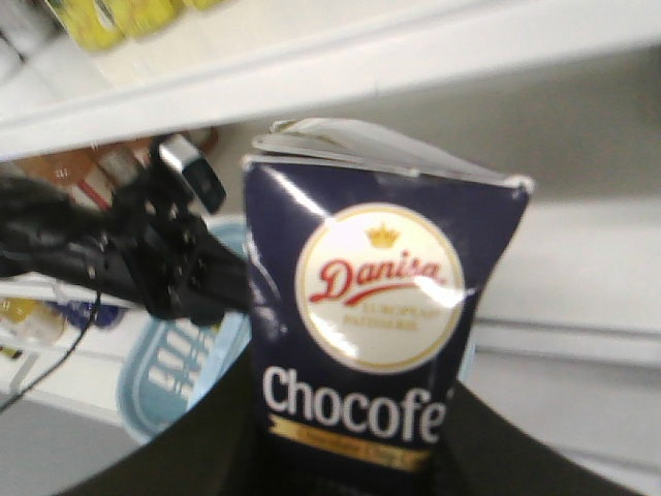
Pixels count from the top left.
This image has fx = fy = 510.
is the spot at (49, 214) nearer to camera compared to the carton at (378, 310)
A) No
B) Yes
A

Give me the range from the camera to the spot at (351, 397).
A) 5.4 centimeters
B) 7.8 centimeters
B

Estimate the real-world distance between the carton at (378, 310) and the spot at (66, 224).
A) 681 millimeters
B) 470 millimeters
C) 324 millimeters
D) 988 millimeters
C

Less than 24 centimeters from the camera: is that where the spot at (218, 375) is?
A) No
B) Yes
A

